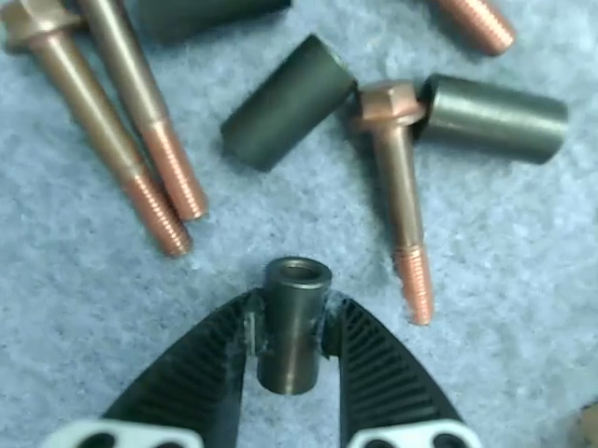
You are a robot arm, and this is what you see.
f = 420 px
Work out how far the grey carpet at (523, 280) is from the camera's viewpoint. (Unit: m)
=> Somewhere near 0.133 metres.
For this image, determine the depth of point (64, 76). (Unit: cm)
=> Roughly 10.5 centimetres from the viewpoint.
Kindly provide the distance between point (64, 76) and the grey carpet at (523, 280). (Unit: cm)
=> Approximately 14.2 centimetres.
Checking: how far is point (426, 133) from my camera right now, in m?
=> The depth is 0.106 metres.
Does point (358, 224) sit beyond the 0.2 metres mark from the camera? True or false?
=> False
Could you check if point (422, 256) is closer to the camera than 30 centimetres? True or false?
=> True
